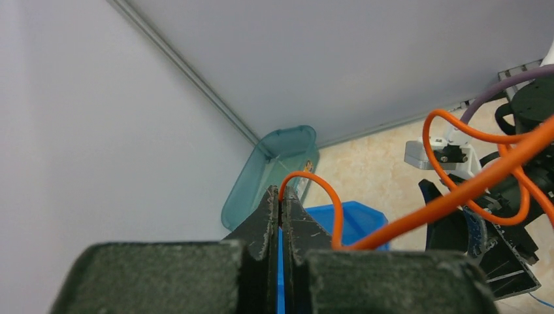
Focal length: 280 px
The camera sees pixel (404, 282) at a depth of 1.2in.
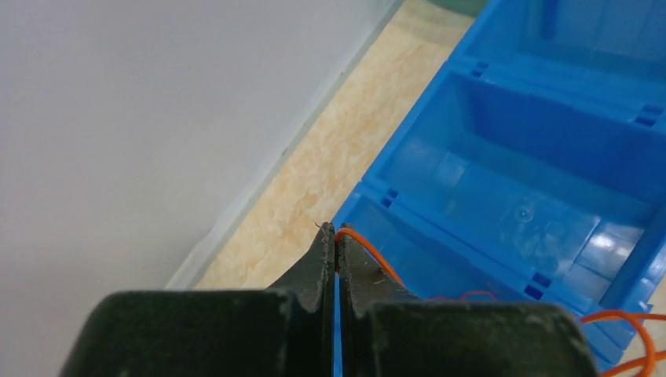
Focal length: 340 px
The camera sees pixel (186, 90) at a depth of 16.2in.
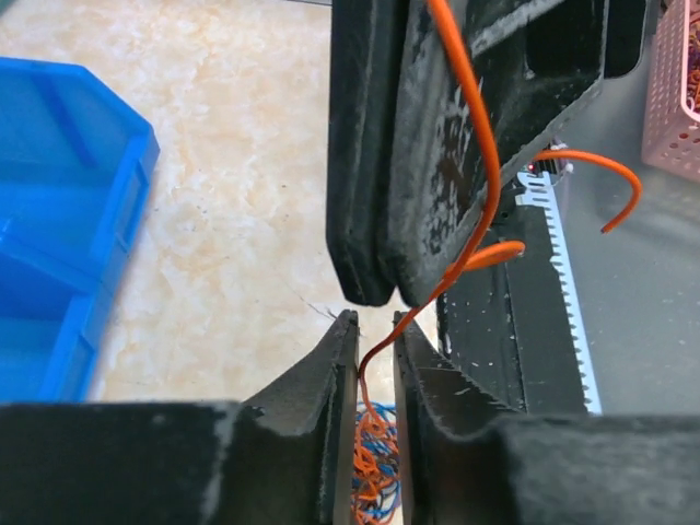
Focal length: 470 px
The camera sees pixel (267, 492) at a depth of 1.8in.
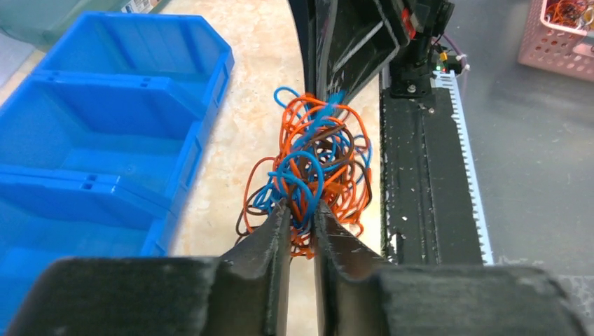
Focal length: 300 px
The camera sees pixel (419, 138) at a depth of 18.5in.
